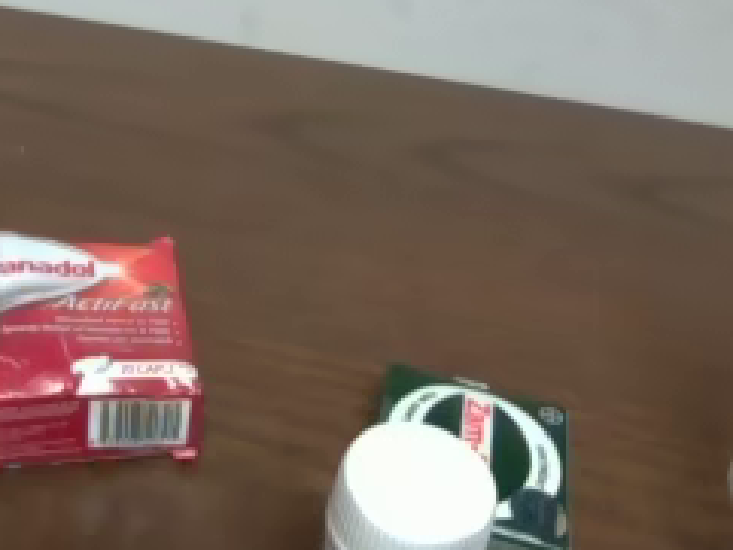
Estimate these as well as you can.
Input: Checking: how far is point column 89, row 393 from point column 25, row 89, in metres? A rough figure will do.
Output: roughly 0.27 metres
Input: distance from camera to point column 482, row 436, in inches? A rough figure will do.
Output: roughly 13 inches
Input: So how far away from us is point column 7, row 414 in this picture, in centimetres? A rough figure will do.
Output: roughly 29 centimetres
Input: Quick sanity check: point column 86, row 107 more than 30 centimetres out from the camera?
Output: yes
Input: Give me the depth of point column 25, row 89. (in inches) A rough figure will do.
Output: roughly 20 inches
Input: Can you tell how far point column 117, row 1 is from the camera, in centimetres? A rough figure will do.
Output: roughly 58 centimetres
